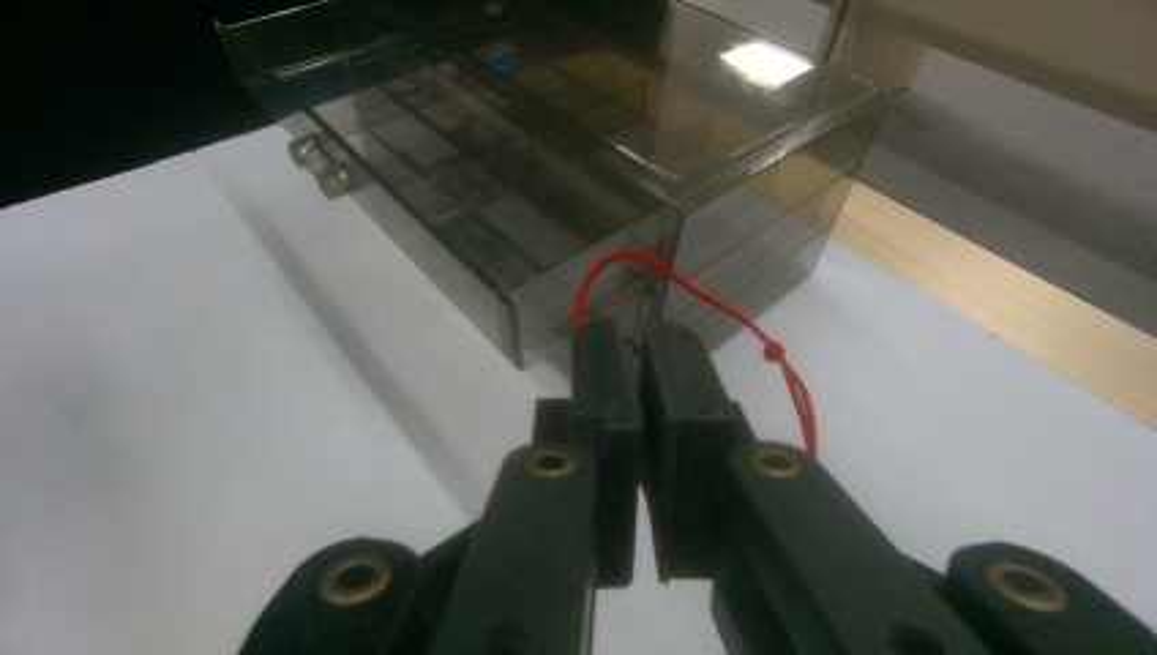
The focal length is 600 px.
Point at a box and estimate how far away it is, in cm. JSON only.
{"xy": [568, 137], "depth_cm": 22.2}
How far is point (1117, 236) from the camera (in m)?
1.432
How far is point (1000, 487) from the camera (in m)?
0.239
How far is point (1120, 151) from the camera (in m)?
1.683
